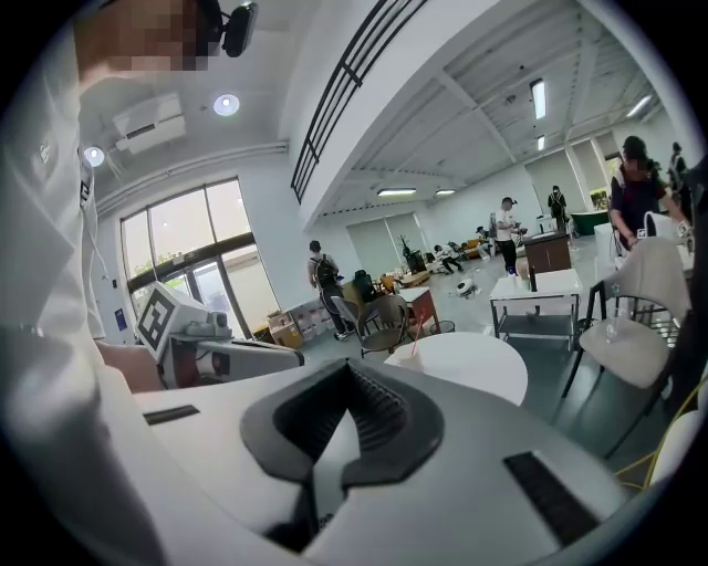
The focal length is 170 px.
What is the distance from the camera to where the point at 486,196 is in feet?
13.726

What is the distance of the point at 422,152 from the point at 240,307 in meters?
5.153

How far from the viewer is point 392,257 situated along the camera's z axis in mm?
5491

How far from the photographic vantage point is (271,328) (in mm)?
3163

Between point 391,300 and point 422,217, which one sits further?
point 422,217

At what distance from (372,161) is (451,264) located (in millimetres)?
4327

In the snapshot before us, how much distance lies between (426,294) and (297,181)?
3927mm

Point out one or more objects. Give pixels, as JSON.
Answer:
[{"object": "stick", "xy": [417, 334]}]

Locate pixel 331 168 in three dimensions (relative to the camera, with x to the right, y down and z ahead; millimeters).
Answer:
(-317, -1621, 2217)

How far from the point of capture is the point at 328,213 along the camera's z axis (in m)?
4.446

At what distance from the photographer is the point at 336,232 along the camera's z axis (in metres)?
4.608

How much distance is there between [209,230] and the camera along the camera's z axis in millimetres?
3290

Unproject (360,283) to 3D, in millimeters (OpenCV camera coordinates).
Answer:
(205, 180, 4553)

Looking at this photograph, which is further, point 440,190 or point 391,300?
point 440,190

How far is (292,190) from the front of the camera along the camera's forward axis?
408.6cm

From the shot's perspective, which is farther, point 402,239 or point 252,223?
point 402,239

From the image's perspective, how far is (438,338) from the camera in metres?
0.674

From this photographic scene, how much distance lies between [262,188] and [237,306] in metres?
3.066
